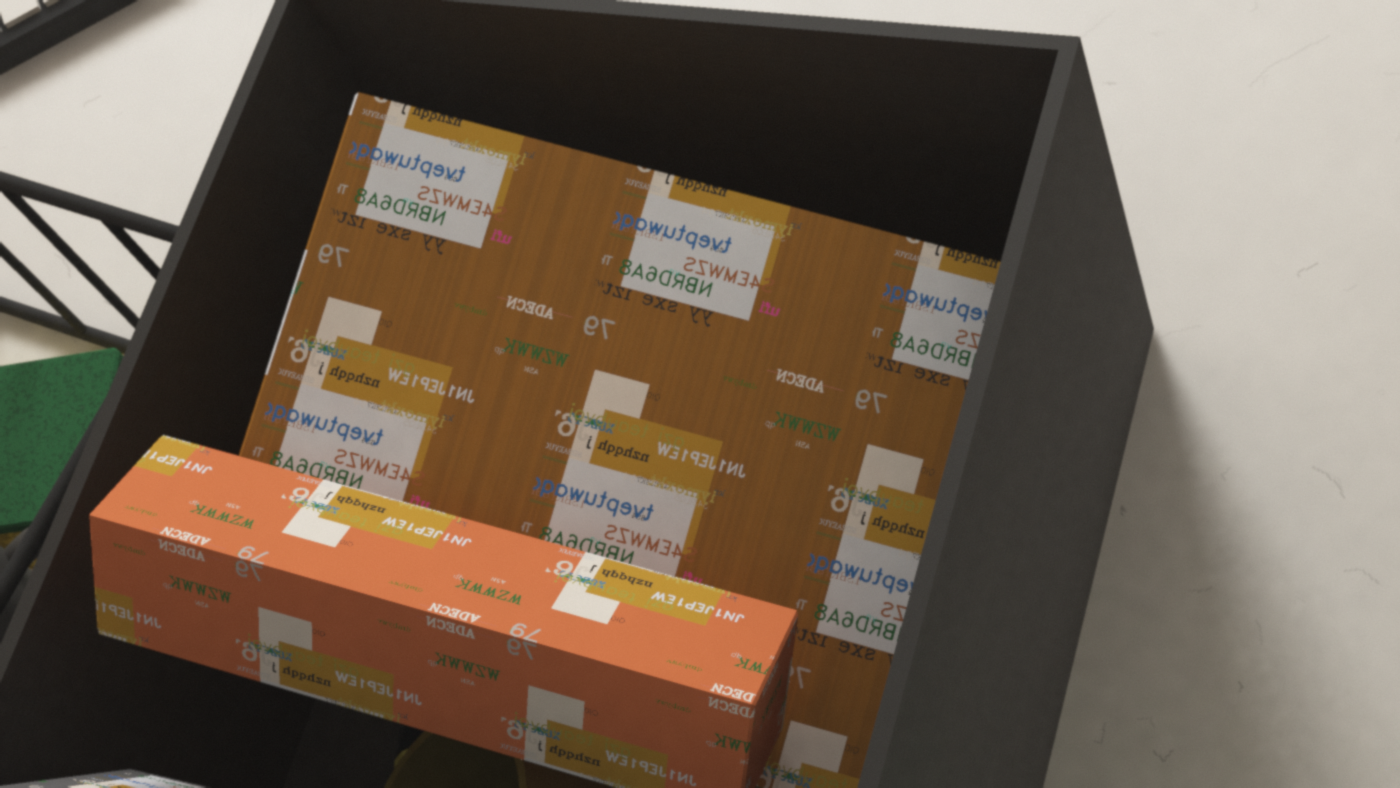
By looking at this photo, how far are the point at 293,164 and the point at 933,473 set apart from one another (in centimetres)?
24.5

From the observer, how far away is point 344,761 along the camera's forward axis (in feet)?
2.754

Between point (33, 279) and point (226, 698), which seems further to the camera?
point (33, 279)

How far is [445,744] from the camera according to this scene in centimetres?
73.4

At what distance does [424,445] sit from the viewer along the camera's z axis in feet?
2.280

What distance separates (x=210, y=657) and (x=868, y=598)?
0.594 feet

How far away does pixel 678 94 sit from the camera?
77.3 cm

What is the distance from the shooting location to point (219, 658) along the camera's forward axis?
67.1cm

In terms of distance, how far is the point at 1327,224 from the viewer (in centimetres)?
83.2

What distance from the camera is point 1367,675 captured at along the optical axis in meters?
0.757

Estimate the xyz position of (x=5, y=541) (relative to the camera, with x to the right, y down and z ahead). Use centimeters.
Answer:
(-25.2, 5.4, 89.4)

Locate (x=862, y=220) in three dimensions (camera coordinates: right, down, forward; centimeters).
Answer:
(5.4, -5.7, 81.2)

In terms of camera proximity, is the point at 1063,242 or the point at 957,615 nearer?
the point at 957,615

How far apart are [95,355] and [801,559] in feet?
1.125

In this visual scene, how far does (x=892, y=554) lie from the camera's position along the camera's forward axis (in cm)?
68.2

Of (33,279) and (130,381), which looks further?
(33,279)

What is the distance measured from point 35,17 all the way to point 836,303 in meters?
0.481
